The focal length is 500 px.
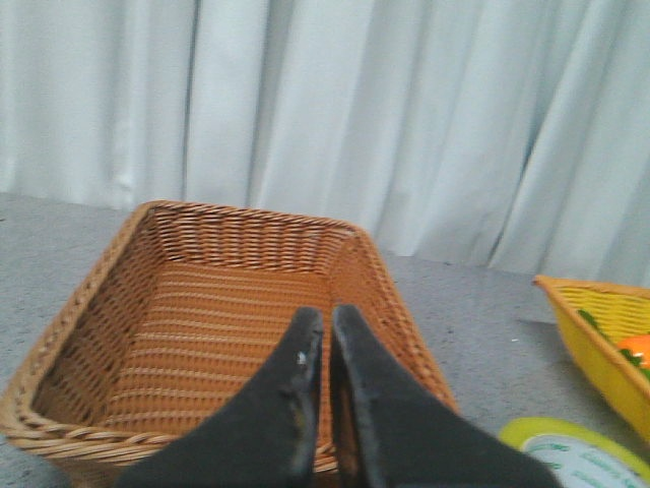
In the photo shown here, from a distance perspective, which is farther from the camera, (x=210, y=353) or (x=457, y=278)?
(x=457, y=278)

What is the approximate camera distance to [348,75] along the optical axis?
1.957ft

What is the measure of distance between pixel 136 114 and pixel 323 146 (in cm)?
22.7

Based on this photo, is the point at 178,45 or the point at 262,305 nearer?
the point at 262,305

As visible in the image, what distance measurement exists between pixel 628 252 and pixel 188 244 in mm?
608

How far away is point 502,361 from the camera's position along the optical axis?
484mm

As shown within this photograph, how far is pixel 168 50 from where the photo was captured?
57.3 centimetres

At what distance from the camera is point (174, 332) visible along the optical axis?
0.404m

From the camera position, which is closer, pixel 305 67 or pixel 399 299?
pixel 399 299

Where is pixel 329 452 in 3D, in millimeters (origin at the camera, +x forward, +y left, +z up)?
(250, -2, -114)

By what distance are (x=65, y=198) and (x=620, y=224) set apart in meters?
0.738

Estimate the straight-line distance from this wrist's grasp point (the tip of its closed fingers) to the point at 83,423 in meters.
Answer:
0.240

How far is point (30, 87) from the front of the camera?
59.0cm

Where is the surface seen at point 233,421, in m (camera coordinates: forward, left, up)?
(0.064, 0.012, -0.025)

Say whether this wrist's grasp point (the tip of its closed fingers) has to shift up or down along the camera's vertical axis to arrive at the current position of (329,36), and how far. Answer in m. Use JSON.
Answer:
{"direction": "up", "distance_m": 0.250}

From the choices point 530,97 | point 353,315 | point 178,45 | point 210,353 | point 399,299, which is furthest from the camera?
point 530,97

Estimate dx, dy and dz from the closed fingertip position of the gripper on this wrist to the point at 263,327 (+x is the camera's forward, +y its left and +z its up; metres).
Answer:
(0.318, 0.054, -0.057)

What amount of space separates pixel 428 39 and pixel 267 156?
0.244m

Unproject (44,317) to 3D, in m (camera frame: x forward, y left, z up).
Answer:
(0.411, 0.229, -0.076)

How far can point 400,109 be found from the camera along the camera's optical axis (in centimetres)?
63.0

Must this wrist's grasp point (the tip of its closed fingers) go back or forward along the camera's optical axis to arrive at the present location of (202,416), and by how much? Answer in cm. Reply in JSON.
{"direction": "forward", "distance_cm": 21.1}

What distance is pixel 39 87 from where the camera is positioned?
0.591 metres

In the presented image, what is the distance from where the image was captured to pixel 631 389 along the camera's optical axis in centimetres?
37.8

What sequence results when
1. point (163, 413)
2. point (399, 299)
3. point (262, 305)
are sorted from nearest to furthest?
point (163, 413), point (399, 299), point (262, 305)

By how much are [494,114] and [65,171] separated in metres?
0.533

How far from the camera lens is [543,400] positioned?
0.437m

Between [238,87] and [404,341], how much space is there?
37.0 centimetres
